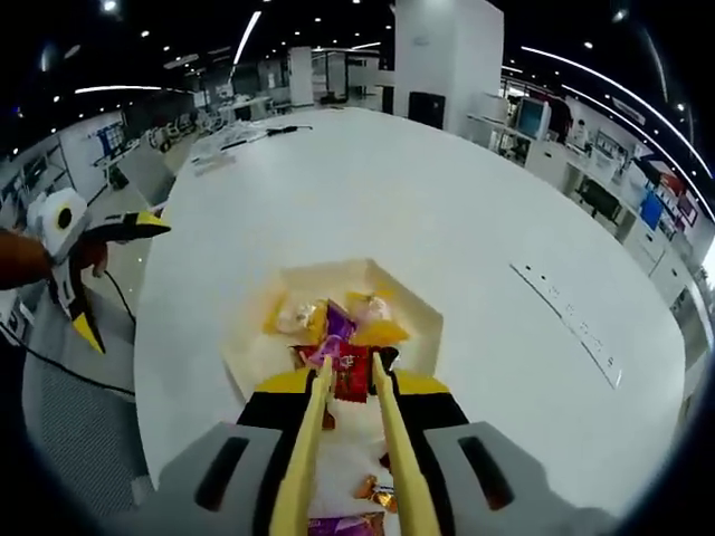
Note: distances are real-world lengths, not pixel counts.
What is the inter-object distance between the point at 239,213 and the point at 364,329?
0.355 m

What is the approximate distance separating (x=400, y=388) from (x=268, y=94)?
6748 millimetres

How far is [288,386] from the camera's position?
0.275 ft

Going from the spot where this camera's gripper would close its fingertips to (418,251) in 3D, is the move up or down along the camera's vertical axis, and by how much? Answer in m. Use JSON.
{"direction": "up", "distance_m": 0.081}

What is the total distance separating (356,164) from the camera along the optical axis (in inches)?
22.94

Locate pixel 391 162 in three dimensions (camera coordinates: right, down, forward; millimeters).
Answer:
(102, -294, 600)

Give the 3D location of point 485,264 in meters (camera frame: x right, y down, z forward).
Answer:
(0.202, -0.008, 0.326)

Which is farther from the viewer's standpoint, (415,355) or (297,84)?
(297,84)

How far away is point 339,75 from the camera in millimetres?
4632

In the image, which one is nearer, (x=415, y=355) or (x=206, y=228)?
(x=415, y=355)

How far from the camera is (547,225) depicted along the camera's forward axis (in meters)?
0.417

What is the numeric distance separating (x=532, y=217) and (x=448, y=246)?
29.6cm

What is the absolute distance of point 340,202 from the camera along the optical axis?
44.0 cm

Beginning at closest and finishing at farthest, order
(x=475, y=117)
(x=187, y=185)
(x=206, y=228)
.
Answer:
(x=206, y=228) → (x=187, y=185) → (x=475, y=117)

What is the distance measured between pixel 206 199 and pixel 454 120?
8.920ft

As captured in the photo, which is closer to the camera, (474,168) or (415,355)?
(415,355)

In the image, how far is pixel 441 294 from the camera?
0.944 ft

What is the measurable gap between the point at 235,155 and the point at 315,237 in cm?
62.6

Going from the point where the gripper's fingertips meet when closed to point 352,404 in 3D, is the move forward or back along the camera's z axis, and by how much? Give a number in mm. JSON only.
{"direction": "forward", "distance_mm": 64}

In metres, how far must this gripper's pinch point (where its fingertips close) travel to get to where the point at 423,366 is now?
0.102

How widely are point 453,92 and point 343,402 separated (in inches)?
113.76

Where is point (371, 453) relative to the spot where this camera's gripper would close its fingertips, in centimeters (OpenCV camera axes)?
(0.4, 10.8, 3.4)

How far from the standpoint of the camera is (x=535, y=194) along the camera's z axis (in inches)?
20.67

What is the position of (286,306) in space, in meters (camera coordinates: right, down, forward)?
(-0.073, 0.040, 0.244)

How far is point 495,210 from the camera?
0.440 m

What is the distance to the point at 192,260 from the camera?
333 mm

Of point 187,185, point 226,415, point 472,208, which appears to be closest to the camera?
point 226,415
